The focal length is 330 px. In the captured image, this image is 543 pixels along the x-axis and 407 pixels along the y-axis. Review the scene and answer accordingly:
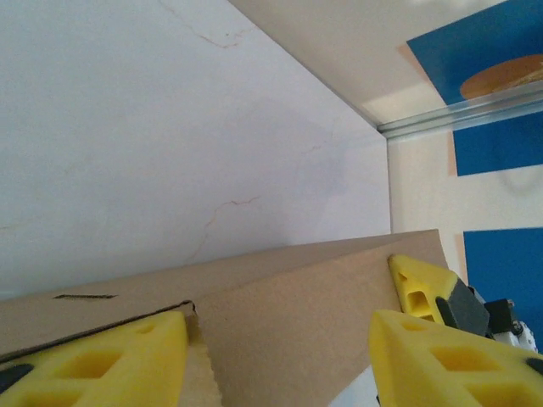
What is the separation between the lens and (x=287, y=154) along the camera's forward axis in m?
0.431

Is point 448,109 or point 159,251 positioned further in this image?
point 448,109

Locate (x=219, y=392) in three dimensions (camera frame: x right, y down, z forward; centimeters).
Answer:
(-1.5, 5.3, 9.3)

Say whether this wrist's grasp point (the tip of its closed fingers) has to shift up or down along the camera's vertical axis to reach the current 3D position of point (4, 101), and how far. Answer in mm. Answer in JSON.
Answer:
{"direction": "up", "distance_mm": 97}

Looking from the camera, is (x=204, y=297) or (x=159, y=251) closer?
(x=204, y=297)

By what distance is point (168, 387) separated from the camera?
8.1 cm

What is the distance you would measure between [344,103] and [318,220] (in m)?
0.238

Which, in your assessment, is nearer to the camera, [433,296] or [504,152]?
[433,296]

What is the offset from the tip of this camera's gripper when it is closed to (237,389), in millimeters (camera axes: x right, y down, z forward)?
(-11, 20, 3)

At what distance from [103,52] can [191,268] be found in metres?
0.179

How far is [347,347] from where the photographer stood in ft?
0.455

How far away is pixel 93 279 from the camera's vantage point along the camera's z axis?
230 millimetres

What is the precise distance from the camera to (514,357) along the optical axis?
0.064 metres

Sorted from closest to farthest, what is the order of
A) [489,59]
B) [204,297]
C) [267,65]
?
1. [204,297]
2. [267,65]
3. [489,59]

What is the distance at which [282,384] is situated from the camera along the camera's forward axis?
10.8 cm

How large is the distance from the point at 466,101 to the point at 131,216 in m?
0.650

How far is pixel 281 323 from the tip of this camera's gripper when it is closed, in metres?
0.026

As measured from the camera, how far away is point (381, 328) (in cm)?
8.3

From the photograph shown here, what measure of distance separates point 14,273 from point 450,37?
0.553 meters

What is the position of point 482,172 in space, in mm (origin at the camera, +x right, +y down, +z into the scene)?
(406, -59, 639)

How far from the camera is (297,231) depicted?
1.403 ft

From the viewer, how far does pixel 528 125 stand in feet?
1.980

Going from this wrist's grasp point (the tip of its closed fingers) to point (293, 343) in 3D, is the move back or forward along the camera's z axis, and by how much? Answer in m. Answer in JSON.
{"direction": "forward", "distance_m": 0.025}

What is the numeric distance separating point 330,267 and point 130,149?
7.49 inches

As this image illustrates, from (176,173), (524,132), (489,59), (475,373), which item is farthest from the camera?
(524,132)

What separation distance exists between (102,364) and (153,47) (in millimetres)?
285

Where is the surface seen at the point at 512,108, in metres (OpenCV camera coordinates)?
(0.444, -0.176, 0.611)
